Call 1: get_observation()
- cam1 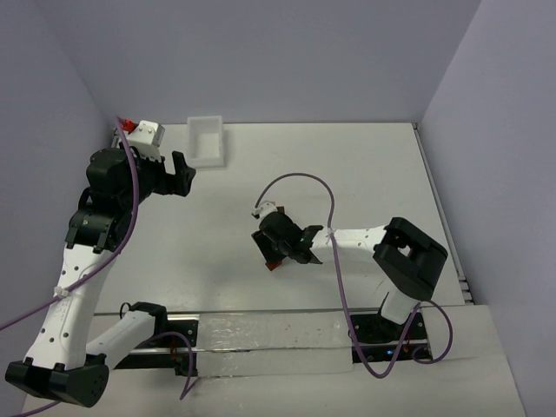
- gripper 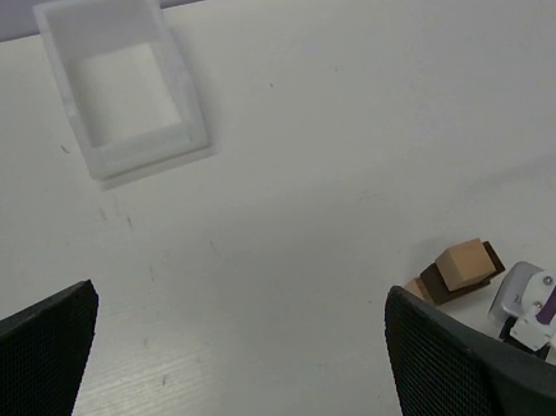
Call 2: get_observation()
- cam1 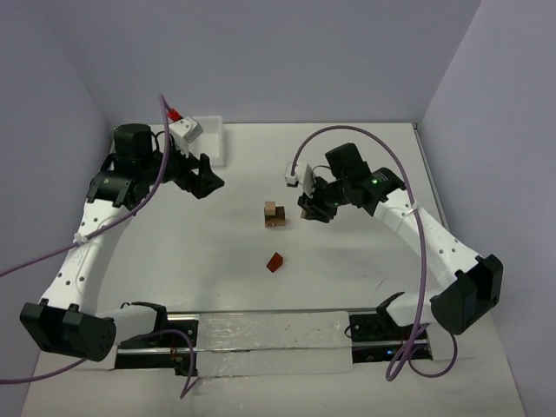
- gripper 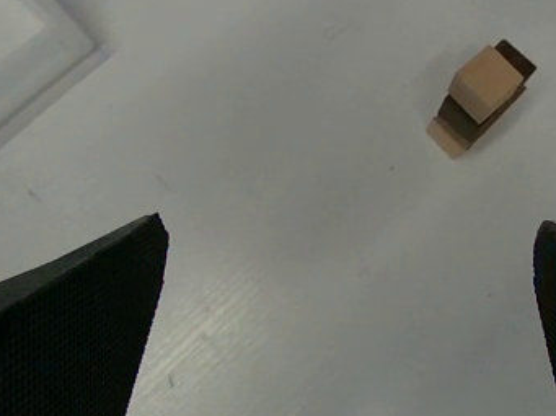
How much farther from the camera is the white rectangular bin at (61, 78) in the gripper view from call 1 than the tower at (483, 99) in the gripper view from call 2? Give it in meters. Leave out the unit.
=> 0.101
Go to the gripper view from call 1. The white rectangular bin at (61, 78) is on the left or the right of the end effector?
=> left
